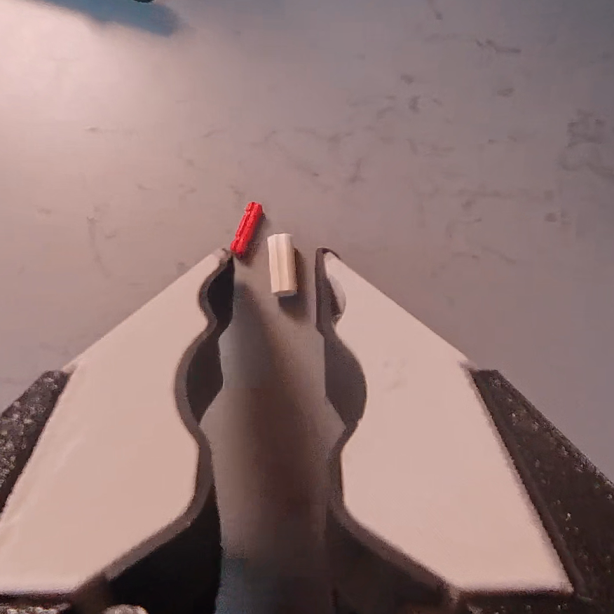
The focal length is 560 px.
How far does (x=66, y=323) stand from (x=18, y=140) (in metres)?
0.060

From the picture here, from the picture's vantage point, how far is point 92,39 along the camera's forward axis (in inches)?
6.95

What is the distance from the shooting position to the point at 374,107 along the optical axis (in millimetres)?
171

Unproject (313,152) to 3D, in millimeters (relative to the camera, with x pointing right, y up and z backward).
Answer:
(1, 45, -167)

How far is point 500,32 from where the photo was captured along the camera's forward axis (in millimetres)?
178

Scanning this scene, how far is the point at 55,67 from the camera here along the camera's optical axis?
17.4cm

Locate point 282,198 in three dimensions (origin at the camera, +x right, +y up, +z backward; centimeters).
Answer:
(-0.8, 3.1, -16.4)

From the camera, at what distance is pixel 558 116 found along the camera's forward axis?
0.561 ft

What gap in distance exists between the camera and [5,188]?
0.163 meters

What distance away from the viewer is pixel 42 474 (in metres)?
0.075

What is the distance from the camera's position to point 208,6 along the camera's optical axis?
18.0cm
